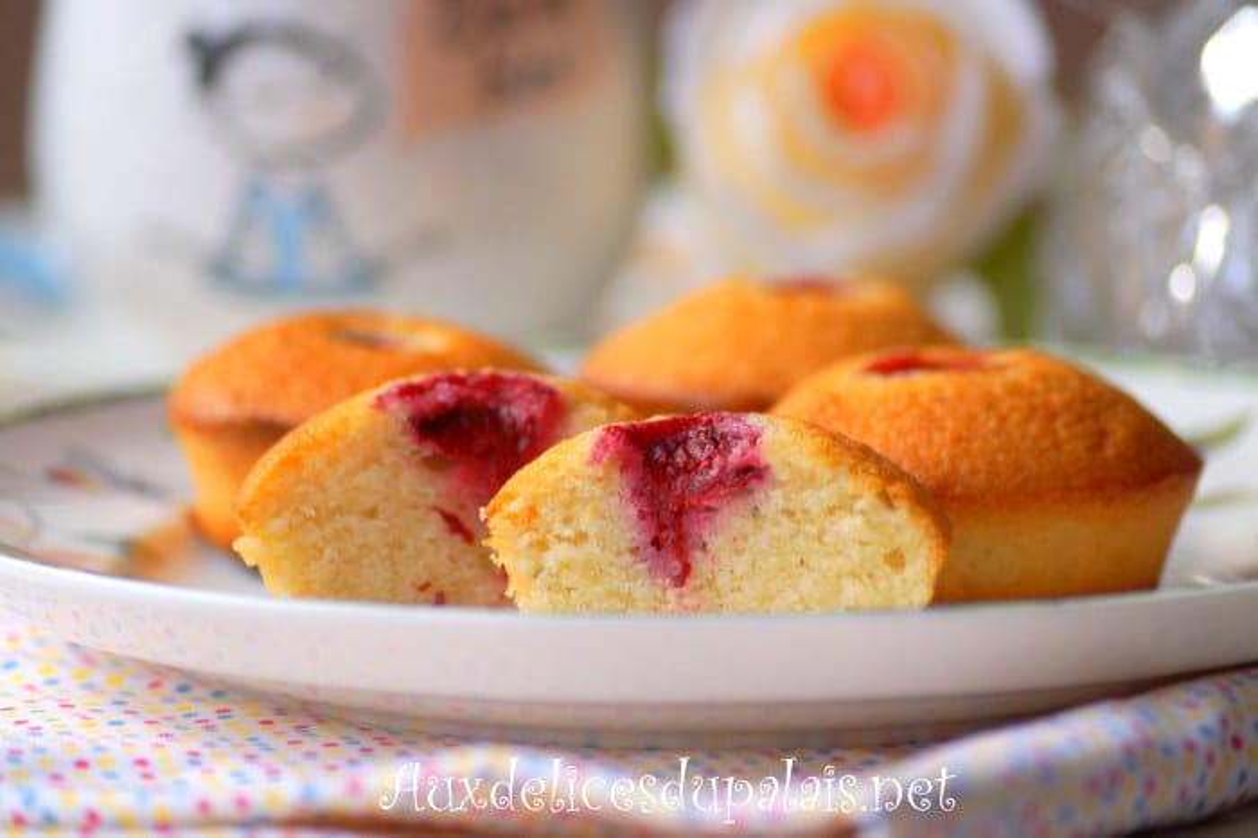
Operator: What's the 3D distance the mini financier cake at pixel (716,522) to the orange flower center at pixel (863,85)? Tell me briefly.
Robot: Just about 26.1 centimetres.
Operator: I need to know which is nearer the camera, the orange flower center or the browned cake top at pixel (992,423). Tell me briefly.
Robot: The browned cake top, by the look of it.
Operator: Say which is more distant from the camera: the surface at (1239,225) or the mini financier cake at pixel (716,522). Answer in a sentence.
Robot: That would be the surface at (1239,225).
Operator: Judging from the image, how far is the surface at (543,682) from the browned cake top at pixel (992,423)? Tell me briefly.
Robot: Around 8.9 centimetres.
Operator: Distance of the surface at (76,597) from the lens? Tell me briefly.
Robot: Looks like 28.9 centimetres.
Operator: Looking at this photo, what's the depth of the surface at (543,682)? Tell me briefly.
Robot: Roughly 27.2 centimetres from the viewpoint.
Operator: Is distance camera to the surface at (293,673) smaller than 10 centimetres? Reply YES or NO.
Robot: NO.
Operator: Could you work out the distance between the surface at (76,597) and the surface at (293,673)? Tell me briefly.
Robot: About 2.8 centimetres apart.
